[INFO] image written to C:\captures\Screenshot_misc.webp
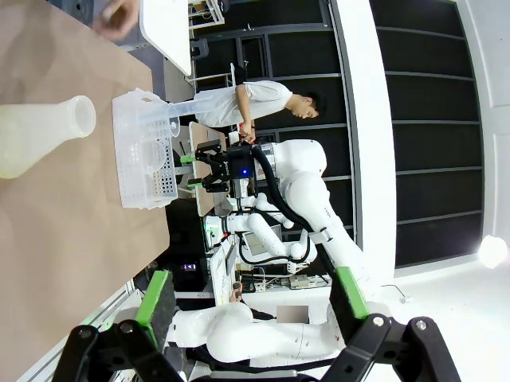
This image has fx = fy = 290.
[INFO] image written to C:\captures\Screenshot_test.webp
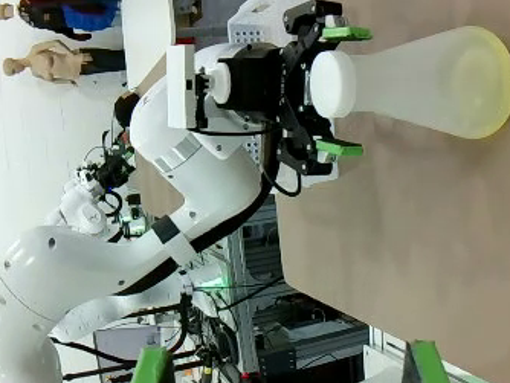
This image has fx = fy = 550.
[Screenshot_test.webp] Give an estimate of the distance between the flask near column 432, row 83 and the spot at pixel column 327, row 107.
Roughly 0.09 meters.
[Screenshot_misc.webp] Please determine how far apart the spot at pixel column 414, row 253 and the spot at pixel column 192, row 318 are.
Just about 4.89 meters.
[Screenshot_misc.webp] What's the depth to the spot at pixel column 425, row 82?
That's 4.08 meters.
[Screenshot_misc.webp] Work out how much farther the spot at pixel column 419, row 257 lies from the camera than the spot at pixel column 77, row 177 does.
Just about 4.05 meters.
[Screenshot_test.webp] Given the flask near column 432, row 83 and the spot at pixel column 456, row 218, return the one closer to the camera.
That would be the flask near column 432, row 83.
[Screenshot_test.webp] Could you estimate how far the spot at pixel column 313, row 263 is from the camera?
0.88 meters.
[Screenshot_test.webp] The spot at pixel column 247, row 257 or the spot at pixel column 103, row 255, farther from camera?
The farther one is the spot at pixel column 247, row 257.
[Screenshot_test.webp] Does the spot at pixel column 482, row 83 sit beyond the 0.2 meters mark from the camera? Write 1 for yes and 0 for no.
1
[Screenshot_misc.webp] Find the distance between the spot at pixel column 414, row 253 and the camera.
That's 4.52 meters.
